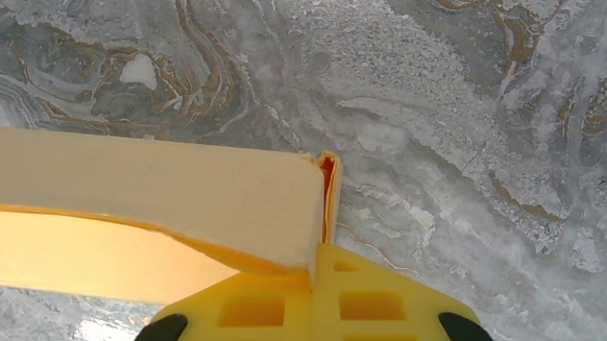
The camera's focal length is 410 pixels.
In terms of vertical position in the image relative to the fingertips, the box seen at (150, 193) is further up.
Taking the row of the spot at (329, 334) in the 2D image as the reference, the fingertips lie above it.
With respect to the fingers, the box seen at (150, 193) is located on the left.
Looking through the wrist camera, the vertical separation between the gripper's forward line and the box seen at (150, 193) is 0.02 m up.
